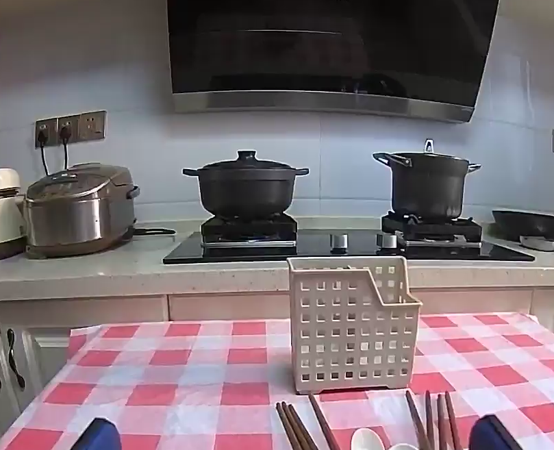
Is the gap between the camera and the spot at x=43, y=435 smaller than 50cm?
A. No
B. Yes

B

How far away does the spot at x=144, y=194 sit from the point where this was shot?
A. 225.1cm
B. 73.7cm
C. 42.2cm
D. 128.8cm

D

the depth at the spot at x=294, y=123?
A. 206.1cm
B. 129.4cm

B

When you look at this picture and think about how far things are from the camera, which would you say is nearer, the spot at x=487, y=242 or the spot at x=377, y=317?
A. the spot at x=487, y=242
B. the spot at x=377, y=317

B

Depth of the spot at x=421, y=183 from the viewer?
A. 829.2cm
B. 97.7cm
C. 199.2cm
D. 406.5cm

B

What is the Euclidean distance between the spot at x=43, y=435 and the spot at x=495, y=122?
A. 87.3cm
B. 152.2cm

B

From the camera, how far is the spot at x=495, y=122?
A. 43.0cm
B. 132.7cm
C. 75.6cm
D. 232.9cm

B

How far is the spot at x=421, y=183 located from the spot at x=144, y=194?
A. 114.9cm
B. 82.0cm
C. 161.0cm

B

